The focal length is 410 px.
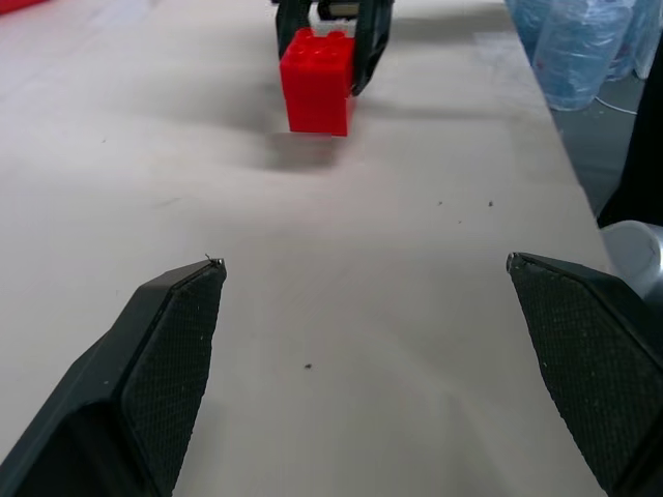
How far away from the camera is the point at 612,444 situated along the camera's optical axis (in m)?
0.065

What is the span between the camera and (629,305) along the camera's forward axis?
6.9cm

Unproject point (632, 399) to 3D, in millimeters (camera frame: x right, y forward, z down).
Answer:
(46, 62, 23)

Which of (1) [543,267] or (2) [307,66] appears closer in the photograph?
(1) [543,267]

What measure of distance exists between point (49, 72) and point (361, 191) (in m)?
0.326

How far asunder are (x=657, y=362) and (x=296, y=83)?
0.186 meters

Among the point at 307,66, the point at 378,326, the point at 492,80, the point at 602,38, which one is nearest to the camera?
the point at 378,326

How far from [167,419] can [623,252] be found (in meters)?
0.362

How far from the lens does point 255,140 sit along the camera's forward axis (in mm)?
246

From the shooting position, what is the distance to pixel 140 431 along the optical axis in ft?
0.198

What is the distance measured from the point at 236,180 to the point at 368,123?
0.089 m

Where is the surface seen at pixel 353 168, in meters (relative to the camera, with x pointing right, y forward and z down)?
(0.012, 0.221, -0.044)

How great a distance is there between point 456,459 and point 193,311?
0.291 ft

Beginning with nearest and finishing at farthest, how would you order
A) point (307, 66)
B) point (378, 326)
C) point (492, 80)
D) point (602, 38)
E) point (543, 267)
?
point (543, 267)
point (378, 326)
point (307, 66)
point (492, 80)
point (602, 38)

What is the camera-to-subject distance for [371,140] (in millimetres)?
238

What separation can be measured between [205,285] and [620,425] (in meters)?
0.080

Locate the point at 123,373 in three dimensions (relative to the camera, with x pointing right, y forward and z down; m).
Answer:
(-0.030, 0.059, 0.018)

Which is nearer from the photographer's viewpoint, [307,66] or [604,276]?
[604,276]

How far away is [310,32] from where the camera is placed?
8.42 inches

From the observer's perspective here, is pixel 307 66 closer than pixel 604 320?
No

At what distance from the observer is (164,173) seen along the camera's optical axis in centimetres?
23.0

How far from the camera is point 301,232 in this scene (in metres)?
0.190

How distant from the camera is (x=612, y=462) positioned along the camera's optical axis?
0.065m
